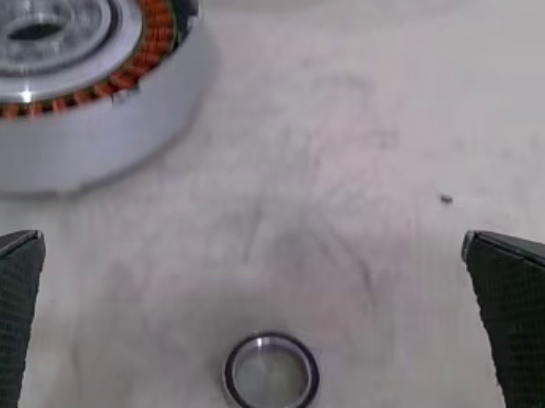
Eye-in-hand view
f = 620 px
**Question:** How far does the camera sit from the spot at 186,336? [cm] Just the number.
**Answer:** 13.6

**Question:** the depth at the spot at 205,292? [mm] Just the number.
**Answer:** 143

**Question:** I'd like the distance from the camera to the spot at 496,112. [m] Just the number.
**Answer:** 0.188

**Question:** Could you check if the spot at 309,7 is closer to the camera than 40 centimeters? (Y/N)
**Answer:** Y.

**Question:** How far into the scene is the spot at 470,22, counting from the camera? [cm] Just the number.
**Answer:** 21.5

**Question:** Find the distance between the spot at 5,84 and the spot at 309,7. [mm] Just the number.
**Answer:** 111

